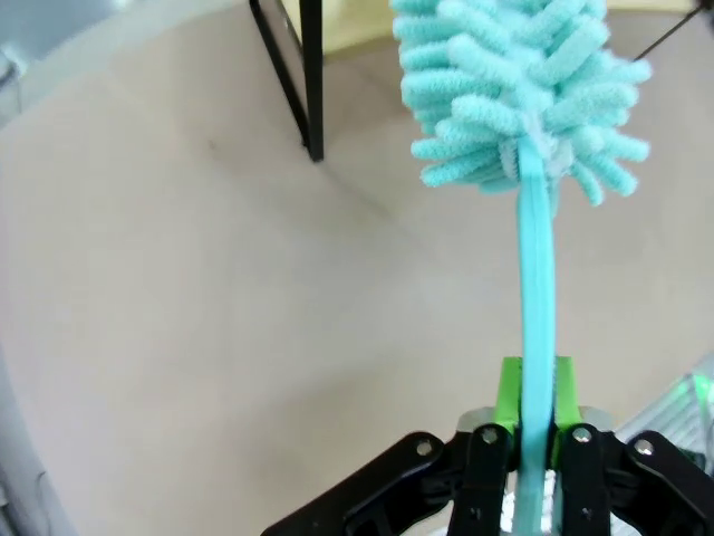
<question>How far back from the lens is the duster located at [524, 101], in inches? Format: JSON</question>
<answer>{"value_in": 4.3}</answer>
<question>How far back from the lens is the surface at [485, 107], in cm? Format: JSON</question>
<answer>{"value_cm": 10.8}</answer>
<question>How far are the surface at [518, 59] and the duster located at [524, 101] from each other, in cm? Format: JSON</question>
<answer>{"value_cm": 1.5}</answer>
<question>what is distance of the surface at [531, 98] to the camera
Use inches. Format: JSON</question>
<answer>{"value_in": 4.3}</answer>
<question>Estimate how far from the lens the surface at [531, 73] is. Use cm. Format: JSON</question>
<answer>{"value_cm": 10.9}</answer>
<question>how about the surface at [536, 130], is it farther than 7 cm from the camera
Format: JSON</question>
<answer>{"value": true}</answer>
